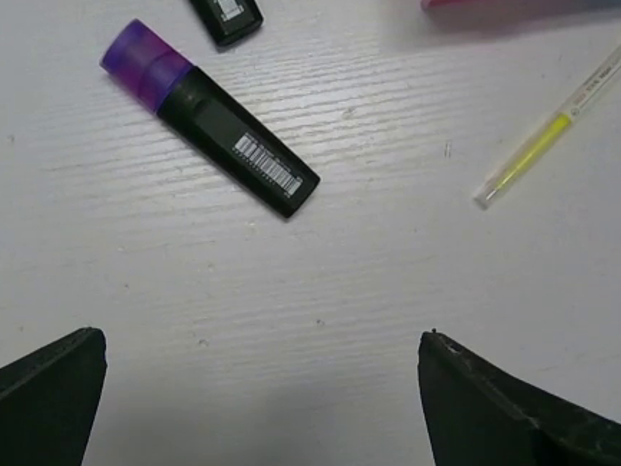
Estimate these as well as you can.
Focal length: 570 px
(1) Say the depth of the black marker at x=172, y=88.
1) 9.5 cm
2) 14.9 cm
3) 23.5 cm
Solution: 3
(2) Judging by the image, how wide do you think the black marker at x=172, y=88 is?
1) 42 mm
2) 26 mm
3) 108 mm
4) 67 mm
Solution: 2
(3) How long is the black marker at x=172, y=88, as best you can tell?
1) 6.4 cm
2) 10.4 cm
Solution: 2
